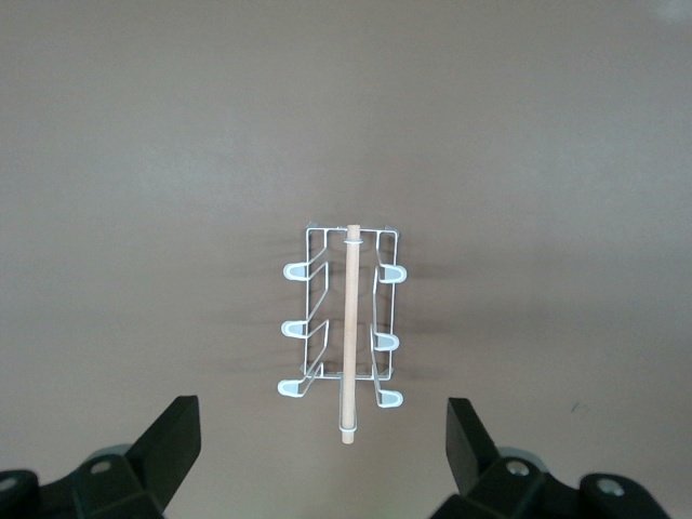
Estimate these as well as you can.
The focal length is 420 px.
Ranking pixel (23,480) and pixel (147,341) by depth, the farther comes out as pixel (147,341).
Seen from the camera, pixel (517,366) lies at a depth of 64.1 centimetres.
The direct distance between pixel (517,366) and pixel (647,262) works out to 24.5 centimetres.
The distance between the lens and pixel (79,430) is 66.2 centimetres.
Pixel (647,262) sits 61.8 centimetres from the camera.
